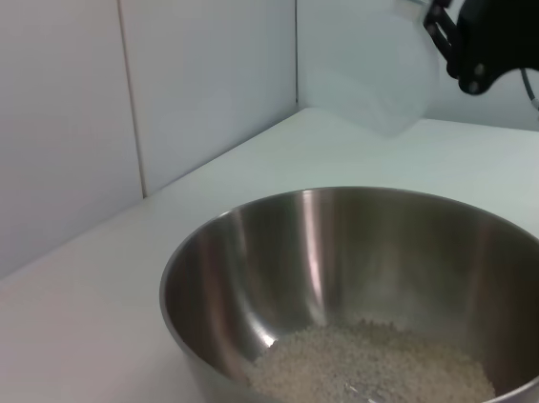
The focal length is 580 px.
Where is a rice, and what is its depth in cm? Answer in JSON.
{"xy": [363, 362], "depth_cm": 37.2}
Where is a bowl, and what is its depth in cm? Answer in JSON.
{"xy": [284, 264], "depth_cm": 40.4}
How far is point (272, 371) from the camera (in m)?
0.363
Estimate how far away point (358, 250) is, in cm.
41.7
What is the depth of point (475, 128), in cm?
82.1
